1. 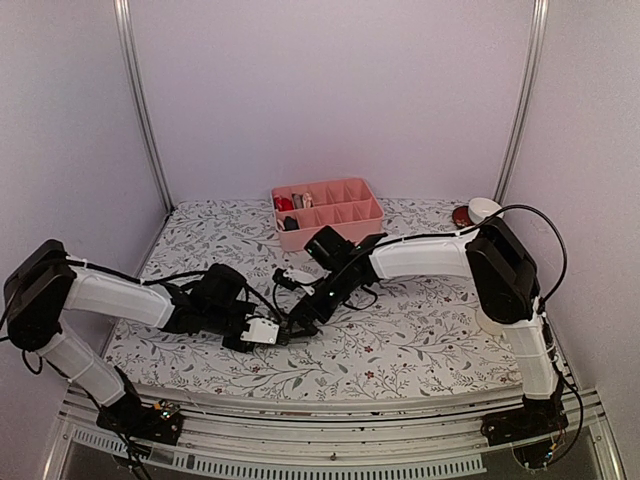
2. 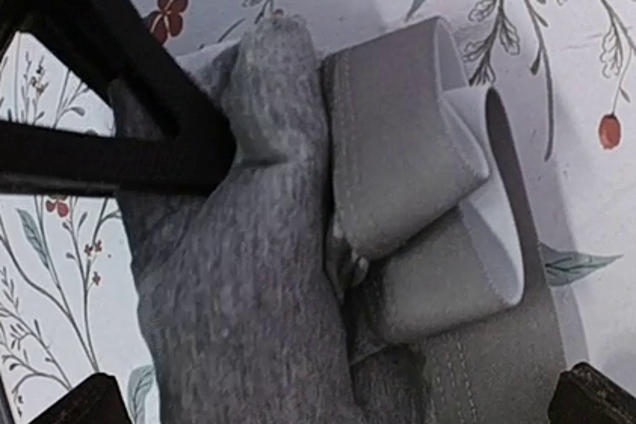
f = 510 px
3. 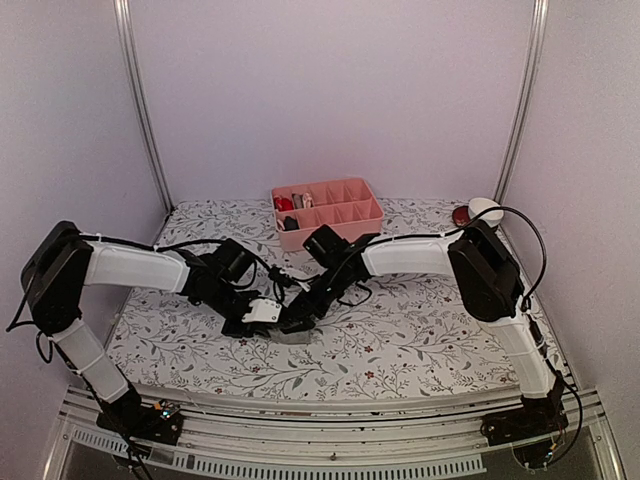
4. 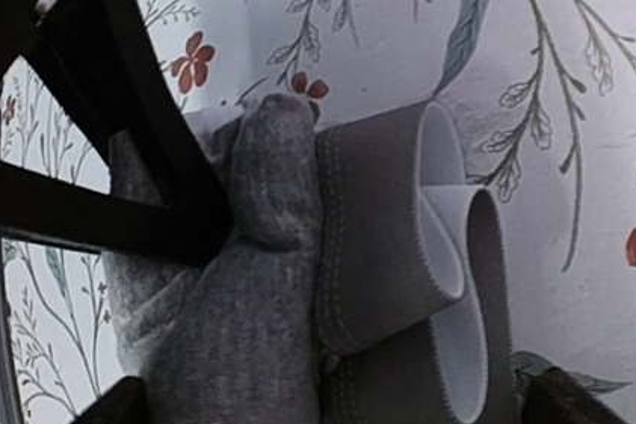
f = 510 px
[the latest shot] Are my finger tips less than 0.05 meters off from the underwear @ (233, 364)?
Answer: yes
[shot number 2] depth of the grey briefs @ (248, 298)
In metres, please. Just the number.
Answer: 0.089
